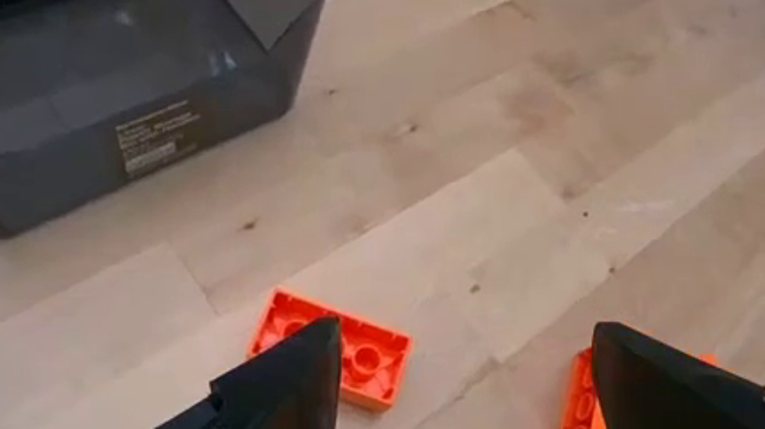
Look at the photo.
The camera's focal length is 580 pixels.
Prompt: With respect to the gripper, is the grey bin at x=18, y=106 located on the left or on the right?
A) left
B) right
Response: A)

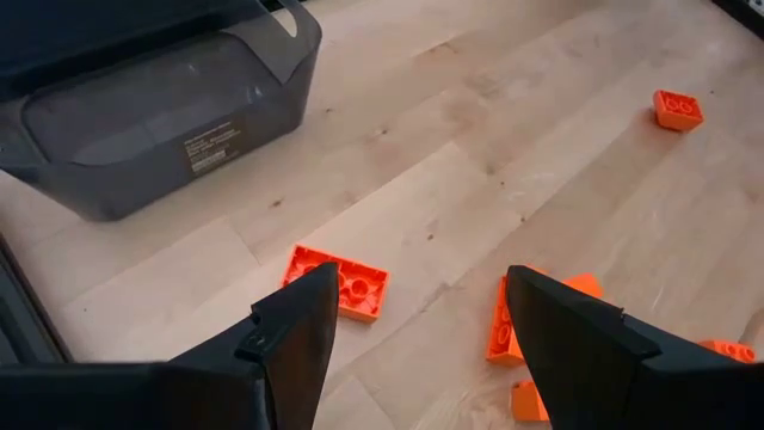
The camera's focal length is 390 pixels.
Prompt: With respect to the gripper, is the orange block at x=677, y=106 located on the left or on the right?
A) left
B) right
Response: B)

